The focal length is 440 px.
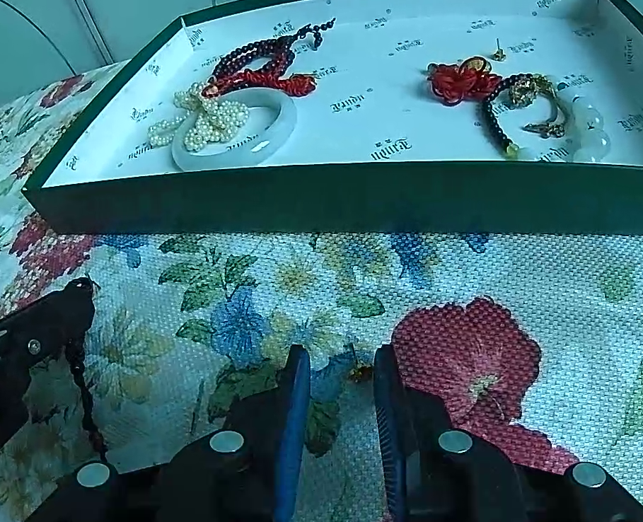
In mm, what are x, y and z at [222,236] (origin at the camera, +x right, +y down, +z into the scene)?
(-42, -10, 183)

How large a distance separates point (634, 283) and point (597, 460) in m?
0.063

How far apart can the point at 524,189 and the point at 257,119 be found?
15.4 cm

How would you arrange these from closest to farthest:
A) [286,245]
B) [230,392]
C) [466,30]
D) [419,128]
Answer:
1. [230,392]
2. [286,245]
3. [419,128]
4. [466,30]

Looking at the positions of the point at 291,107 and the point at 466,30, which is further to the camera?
the point at 466,30

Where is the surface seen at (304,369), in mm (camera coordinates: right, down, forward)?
(-5, 28, 111)

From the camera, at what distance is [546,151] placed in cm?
17.0

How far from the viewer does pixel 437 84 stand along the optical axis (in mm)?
201

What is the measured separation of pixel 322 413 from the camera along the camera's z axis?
0.416ft

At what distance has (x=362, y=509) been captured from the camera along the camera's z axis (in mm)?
106

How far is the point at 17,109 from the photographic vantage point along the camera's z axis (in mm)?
408

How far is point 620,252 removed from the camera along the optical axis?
13.2cm

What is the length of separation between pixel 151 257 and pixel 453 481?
0.522ft

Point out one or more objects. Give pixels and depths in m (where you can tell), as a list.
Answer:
- red knot charm (459,78): 0.195 m
- dark bead string (88,397)
- dark bead bracelet (498,124)
- pearl strand (208,117)
- green box (392,206): 0.149 m
- white bangle (271,128)

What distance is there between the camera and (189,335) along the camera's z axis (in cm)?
15.5

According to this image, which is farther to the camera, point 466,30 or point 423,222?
point 466,30

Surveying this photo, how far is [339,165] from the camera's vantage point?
0.138m

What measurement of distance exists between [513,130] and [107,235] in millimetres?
205
